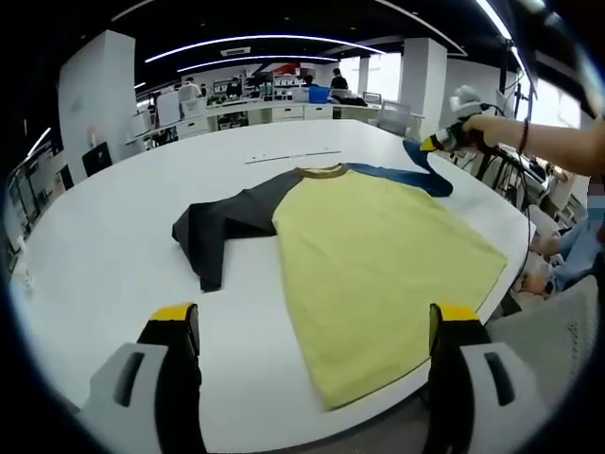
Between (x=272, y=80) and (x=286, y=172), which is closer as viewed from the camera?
(x=286, y=172)

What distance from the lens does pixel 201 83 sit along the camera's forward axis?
163.09 inches

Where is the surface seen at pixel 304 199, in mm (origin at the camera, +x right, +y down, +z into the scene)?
(-12, -44, 358)

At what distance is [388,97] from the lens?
4.207m

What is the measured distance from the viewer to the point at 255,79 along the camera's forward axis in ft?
14.506

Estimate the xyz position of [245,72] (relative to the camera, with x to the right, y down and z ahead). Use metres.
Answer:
(-1.976, -4.508, 4.473)

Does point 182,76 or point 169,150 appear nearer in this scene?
point 169,150

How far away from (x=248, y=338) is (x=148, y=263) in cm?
20.8

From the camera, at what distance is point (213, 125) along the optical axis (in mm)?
2138

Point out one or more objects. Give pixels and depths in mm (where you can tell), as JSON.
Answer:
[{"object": "brown collar", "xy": [323, 172], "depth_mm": 441}, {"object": "thin white strip", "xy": [293, 156], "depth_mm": 542}, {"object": "black sleeve", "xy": [216, 231], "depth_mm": 253}, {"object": "blue sleeve", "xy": [408, 177], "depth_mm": 441}, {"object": "white table", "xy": [104, 246]}]

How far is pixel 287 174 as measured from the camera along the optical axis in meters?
0.437

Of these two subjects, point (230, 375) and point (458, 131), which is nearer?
point (230, 375)

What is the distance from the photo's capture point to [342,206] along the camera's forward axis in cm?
33.8

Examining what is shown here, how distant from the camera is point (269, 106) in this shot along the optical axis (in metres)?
2.053

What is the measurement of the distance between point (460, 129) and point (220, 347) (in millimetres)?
506

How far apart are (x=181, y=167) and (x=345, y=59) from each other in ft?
22.809

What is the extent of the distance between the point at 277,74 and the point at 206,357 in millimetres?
6523

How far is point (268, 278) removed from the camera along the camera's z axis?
229 mm
